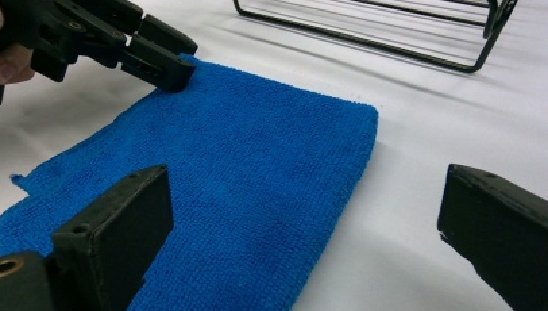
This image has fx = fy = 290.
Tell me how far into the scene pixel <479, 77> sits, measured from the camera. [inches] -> About 7.0 inches.
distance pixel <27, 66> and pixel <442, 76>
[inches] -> About 10.2 inches.
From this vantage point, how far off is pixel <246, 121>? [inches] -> About 6.7 inches.
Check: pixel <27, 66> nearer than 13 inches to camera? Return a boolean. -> True
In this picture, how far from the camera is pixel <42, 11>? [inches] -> About 5.5 inches.
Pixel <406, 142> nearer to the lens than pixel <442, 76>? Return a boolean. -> True
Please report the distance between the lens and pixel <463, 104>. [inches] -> About 6.6 inches.
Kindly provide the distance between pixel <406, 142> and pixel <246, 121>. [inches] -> About 3.6 inches.
